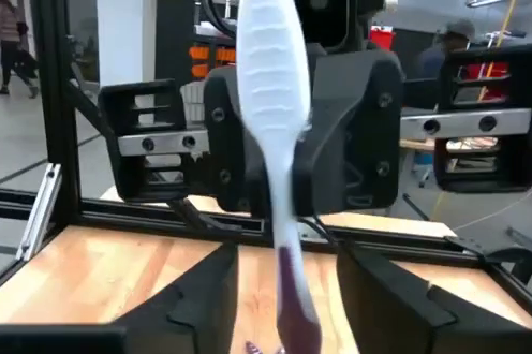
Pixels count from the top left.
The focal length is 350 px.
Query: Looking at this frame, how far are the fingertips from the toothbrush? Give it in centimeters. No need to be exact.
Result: 6
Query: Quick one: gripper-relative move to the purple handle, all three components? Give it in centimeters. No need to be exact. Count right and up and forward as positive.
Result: (0, -1, -2)
